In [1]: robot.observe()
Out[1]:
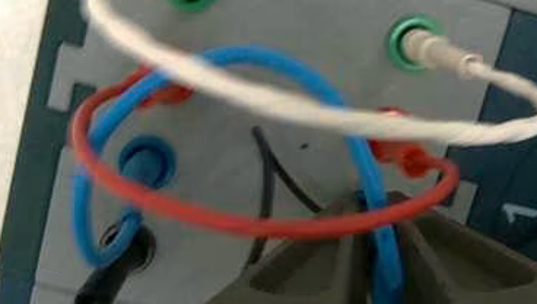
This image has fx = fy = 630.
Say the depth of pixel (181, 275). 170 millimetres.
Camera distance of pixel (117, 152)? 161 millimetres.
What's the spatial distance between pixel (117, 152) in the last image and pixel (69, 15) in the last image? 35 millimetres.
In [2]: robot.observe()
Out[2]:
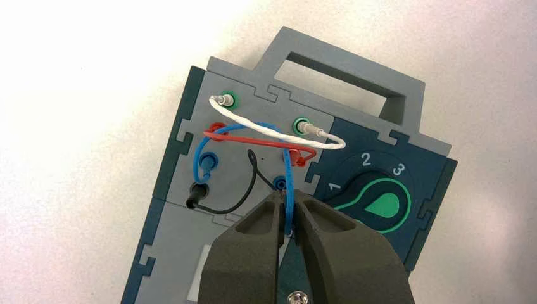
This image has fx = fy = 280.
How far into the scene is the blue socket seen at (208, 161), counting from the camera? 196 millimetres.
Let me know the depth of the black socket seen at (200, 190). 191 millimetres.
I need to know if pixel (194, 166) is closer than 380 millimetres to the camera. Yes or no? Yes.
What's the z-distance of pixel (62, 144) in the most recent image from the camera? 273 millimetres.
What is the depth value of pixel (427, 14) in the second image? 287 millimetres.
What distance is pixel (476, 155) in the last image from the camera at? 315 millimetres.
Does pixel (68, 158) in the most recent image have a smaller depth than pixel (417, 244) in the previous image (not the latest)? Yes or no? No.
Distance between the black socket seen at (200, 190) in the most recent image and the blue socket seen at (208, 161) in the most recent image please 22 millimetres.
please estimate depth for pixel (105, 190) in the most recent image 283 millimetres.
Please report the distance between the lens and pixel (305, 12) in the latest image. 276 millimetres.
